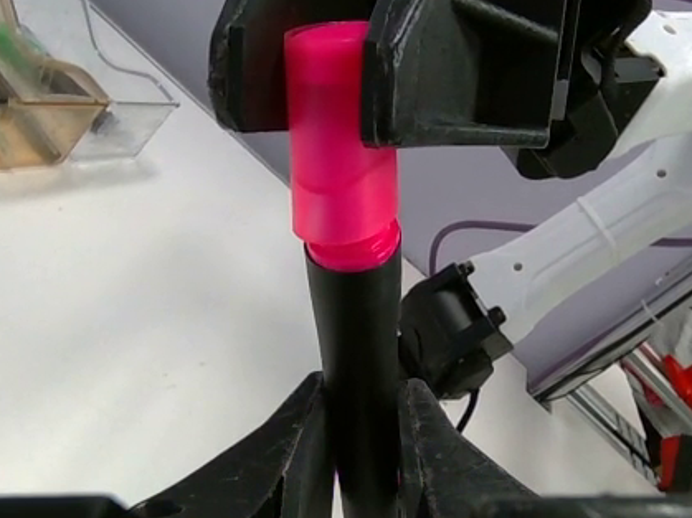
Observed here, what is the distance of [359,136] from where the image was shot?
96 millimetres

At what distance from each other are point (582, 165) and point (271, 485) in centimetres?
24.7

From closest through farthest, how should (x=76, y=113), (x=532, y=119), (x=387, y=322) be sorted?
(x=387, y=322) → (x=532, y=119) → (x=76, y=113)

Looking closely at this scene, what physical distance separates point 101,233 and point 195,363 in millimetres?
119

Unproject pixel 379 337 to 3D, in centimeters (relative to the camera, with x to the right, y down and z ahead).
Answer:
(0.6, 1.4, 11.5)

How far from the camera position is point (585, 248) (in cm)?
46.1

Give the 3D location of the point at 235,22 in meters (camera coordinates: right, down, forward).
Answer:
(-0.015, -0.032, 0.092)

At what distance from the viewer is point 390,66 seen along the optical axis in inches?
3.40

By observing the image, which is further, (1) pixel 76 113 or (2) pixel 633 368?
(2) pixel 633 368

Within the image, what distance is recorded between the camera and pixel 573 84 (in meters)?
0.270

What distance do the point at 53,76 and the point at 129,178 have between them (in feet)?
0.313

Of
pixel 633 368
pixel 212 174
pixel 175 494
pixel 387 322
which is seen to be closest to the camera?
pixel 175 494

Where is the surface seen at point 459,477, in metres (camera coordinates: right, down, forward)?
(0.015, 0.029, 0.083)

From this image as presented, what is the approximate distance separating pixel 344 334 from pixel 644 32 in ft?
0.918

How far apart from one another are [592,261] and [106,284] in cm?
34.4

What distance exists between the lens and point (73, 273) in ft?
1.449

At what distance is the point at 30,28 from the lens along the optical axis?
0.579m

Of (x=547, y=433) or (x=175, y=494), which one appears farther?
(x=547, y=433)

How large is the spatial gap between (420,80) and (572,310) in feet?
2.518

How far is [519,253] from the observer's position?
481 millimetres

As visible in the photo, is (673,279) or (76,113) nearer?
(76,113)

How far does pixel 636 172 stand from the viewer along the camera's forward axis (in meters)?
0.459

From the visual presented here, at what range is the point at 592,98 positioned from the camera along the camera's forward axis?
10.57 inches
